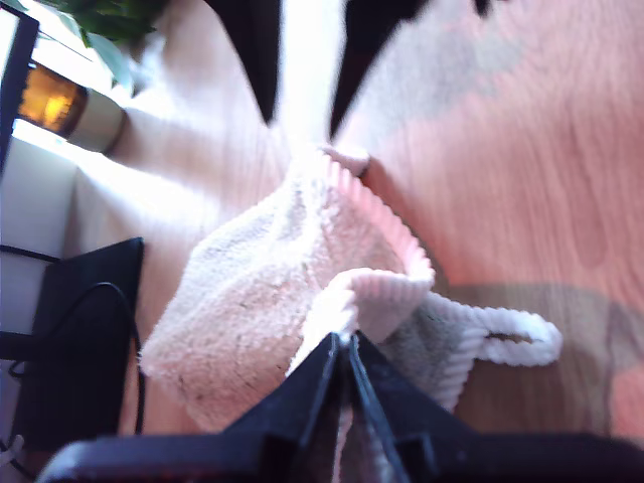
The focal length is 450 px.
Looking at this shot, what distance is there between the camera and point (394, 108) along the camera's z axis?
0.915 ft

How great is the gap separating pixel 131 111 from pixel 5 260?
201 millimetres

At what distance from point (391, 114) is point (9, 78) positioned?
1.069ft

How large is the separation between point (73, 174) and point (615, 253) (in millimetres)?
558

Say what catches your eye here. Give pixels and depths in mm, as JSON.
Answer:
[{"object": "towel", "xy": [263, 303], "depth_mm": 214}]

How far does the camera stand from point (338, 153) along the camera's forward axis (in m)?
0.27

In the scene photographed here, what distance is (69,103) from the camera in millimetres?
458

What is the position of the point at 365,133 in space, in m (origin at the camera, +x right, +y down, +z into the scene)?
(0.023, -0.072, 0.288)

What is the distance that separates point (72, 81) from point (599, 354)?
0.51 metres

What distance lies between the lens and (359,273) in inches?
6.05

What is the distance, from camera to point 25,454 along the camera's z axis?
42.3cm

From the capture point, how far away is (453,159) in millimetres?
245

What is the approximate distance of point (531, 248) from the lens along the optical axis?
0.683 ft

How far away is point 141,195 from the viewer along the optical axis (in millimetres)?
437

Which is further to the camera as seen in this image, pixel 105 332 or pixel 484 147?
pixel 105 332

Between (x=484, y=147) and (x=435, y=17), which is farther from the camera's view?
(x=435, y=17)

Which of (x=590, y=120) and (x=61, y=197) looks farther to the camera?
(x=61, y=197)

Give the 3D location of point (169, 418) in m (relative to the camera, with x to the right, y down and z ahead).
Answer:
(-0.114, 0.122, 0.326)
